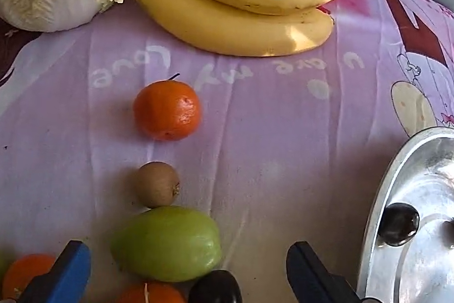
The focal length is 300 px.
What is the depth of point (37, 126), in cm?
17.3
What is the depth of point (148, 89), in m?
0.158
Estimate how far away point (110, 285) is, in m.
0.149
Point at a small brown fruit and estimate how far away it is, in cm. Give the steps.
Pixel: (156, 181)
Edge pixels: (134, 188), (179, 180)
Apparent size = √((179 − 134)² + (188 − 180)²) = 46 px
Actual size ≈ 2.3 cm
Depth = focal length × actual size ÷ apparent size = 300 × 2.3 ÷ 46 = 15.0 cm
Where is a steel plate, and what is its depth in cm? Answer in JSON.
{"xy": [420, 279], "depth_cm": 16.3}
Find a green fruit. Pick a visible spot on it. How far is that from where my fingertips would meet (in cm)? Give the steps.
Where the fingertips would meet: pixel (186, 244), depth ≈ 13.1 cm
Green fruit: pixel (164, 243), depth ≈ 13.4 cm
Ahead = object depth − fingertip depth = 13.4 − 13.1 = 0.3 cm
Right of the fingertips ≈ -1.0 cm
Down from the fingertips ≈ 0.1 cm
Straight-line distance = √(ahead² + right² + down²) = √(0.3² + (-1.0)² + 0.1²) = 1.0 cm
